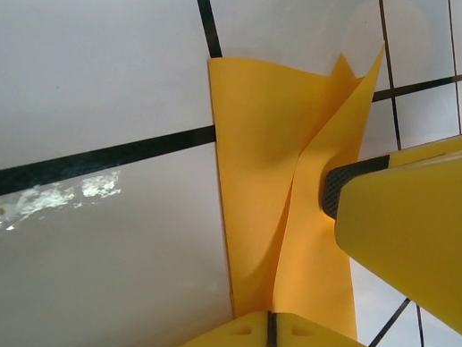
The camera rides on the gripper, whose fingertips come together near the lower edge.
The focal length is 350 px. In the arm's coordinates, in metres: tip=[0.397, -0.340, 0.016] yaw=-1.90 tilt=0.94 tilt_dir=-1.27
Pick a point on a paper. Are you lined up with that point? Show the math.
Paper: pixel (289, 123)
Going straight down, the gripper lands at: (255, 325)
Error right in the picture ~ 0.012 m
Error up in the picture ~ 0.058 m
Picture right, in the arm's axes = (cos(yaw), sin(yaw)) = (cos(-1.90), sin(-1.90)) = (-0.323, -0.946)
Picture up, in the arm's axes = (-sin(yaw), cos(yaw)) = (0.946, -0.323)
Move = error right * picture right + error up * picture up = 0.012 * (-0.323, -0.946) + 0.058 * (0.946, -0.323) = (0.051, -0.030) m
Target = tip + move = (0.397, -0.340) + (0.051, -0.030) = (0.448, -0.370) m
Length of the move = sqrt(0.051**2 + (-0.030)**2) = 0.059 m
Lined up (within 0.02 m)? 0.059 >= 0.02, so no
